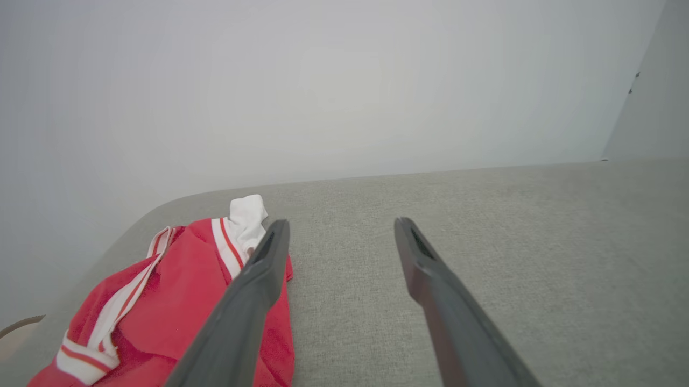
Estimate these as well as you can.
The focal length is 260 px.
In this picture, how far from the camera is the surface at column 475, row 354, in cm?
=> 5.6 cm or so.
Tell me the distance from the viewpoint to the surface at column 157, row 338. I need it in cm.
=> The camera is 17.4 cm from the surface at column 157, row 338.
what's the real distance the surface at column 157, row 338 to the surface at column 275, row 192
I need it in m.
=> I get 0.283 m.
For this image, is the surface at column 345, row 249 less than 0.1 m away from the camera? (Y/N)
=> N
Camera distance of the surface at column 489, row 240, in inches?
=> I'd say 11.3 in.
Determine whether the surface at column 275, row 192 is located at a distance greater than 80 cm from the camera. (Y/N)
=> N
